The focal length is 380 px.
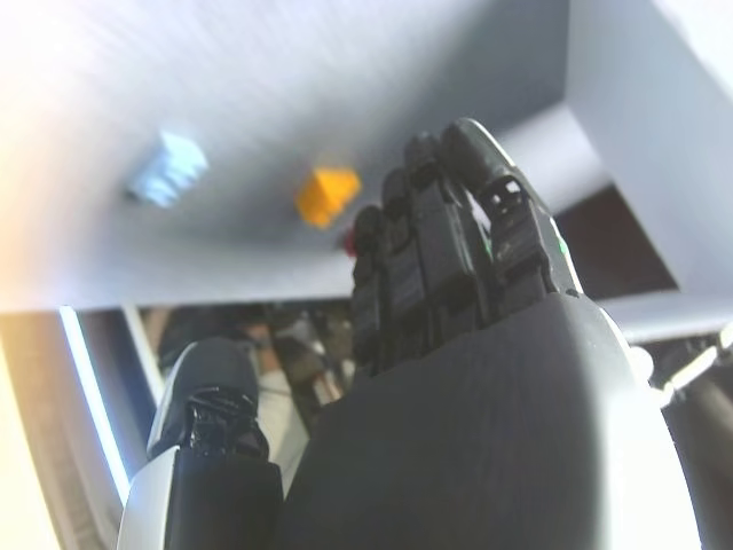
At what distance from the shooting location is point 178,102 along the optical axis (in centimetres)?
14.4

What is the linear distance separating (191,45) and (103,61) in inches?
1.08

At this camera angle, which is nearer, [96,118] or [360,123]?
[96,118]

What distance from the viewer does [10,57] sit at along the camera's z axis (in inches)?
4.09

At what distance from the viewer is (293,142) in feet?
0.65

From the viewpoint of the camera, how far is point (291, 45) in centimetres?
14.2

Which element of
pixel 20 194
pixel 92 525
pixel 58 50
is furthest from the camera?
pixel 92 525

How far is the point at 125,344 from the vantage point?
496 mm

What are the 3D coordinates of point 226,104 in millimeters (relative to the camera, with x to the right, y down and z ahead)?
(-69, -78, 156)

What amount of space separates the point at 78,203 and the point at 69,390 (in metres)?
0.37

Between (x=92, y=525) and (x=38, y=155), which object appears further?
(x=92, y=525)

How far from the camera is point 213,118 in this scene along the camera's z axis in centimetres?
15.9

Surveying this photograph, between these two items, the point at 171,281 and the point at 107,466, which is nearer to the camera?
the point at 171,281

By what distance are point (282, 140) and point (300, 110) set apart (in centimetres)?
2.1

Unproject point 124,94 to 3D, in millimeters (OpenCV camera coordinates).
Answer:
(-95, -70, 131)

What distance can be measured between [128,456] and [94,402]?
0.246 ft

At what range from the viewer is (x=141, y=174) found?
0.551 ft

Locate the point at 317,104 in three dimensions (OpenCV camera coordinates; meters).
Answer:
(-0.035, -0.089, 0.179)

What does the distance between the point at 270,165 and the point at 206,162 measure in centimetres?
3.4

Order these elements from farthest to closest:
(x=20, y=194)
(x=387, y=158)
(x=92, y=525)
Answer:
(x=92, y=525) > (x=387, y=158) > (x=20, y=194)

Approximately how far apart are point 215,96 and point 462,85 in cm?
13.2

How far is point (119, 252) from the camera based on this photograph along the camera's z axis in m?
0.22

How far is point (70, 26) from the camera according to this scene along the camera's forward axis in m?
0.10
